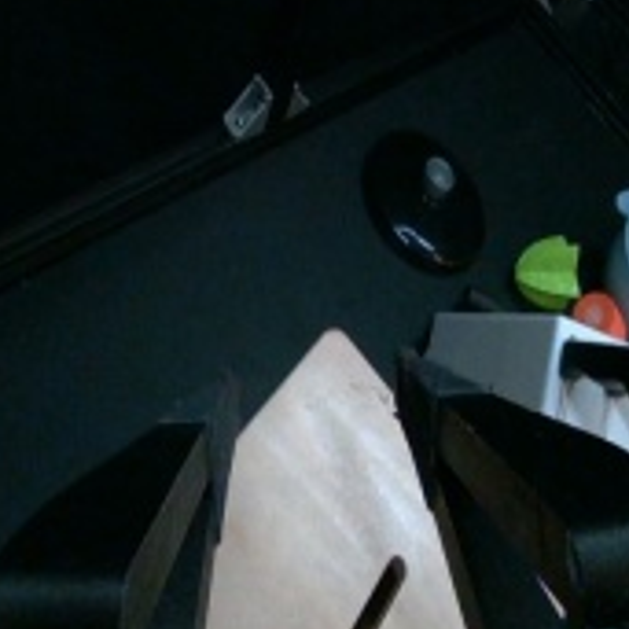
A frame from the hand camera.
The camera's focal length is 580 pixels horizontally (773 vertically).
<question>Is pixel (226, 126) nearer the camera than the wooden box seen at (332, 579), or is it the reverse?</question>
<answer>Closer: the wooden box seen at (332, 579)</answer>
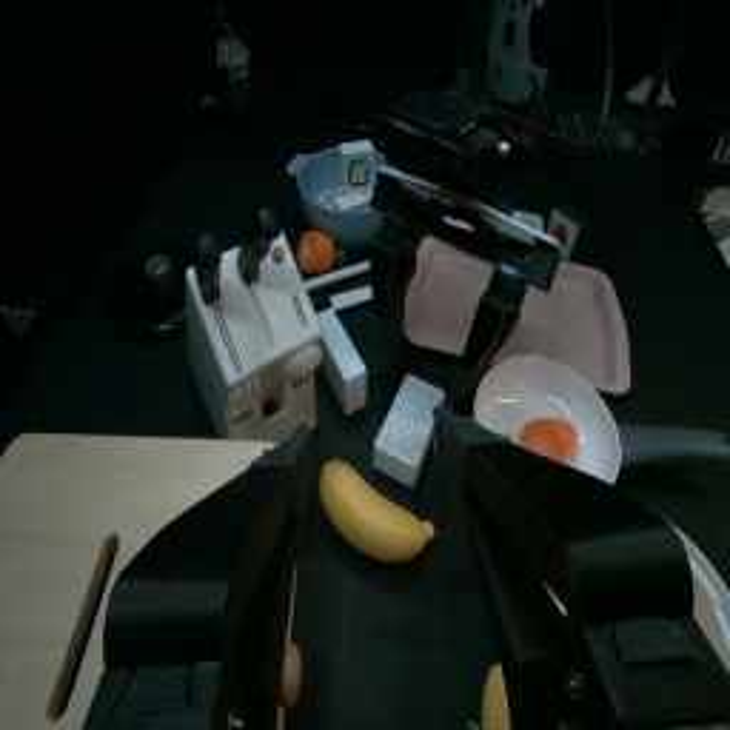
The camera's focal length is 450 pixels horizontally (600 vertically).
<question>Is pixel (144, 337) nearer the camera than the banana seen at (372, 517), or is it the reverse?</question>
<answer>Closer: the banana seen at (372, 517)</answer>
